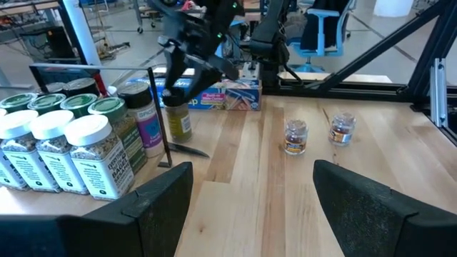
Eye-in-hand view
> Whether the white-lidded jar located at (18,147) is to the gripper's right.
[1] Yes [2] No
2
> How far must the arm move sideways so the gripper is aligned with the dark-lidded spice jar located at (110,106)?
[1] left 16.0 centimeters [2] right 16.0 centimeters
1
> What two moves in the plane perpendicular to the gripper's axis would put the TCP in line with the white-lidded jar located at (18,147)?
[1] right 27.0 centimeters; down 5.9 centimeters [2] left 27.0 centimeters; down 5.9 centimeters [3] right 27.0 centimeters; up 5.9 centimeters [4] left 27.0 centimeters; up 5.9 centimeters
2
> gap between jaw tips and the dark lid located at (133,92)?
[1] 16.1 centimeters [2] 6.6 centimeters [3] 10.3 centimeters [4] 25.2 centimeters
4
